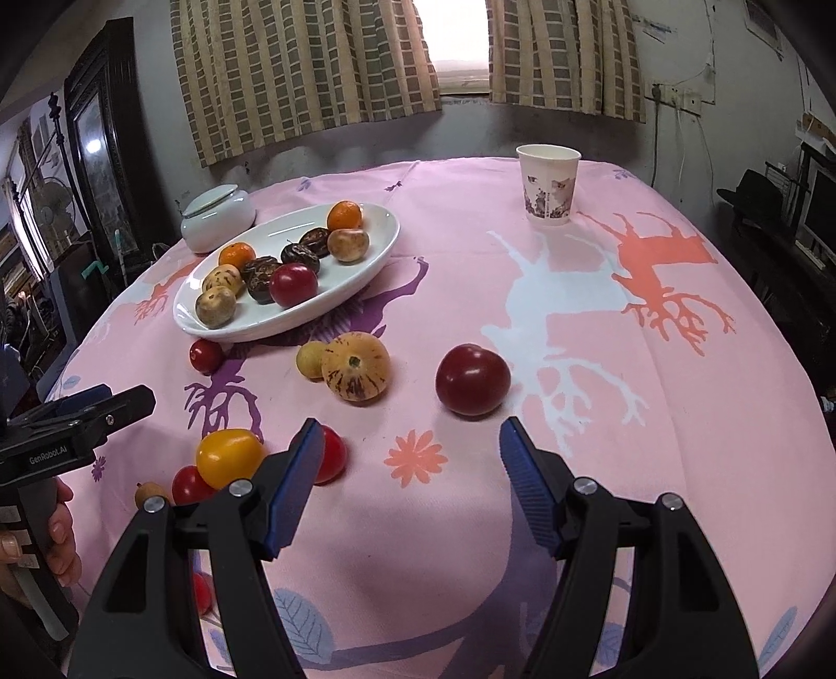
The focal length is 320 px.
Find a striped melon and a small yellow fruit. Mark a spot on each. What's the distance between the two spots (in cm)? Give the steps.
Striped melon: at (355, 374), depth ≈ 17.9 cm
Small yellow fruit: at (309, 358), depth ≈ 20.2 cm
Offset across the image ≈ 3.6 cm
Depth offset = 20.2 − 17.9 = 2.3 cm
Straight-line distance = √(offset across the image² + depth offset²) = √(3.6² + 2.3²) = 4.3 cm
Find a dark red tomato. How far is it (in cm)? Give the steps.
Location: (473, 379)
Edge pixels: (437, 367), (505, 396)
Size in the image = √((505 − 437)² + (396 − 367)²) = 74 px
Actual size ≈ 4.0 cm
Depth = focal length × actual size ÷ size in the image = 320 × 4.0 ÷ 74 = 17.3 cm
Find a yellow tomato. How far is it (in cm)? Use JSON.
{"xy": [228, 456], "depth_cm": 14.5}
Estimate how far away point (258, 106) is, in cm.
79.3
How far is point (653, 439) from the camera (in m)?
0.14
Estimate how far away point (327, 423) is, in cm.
18.8
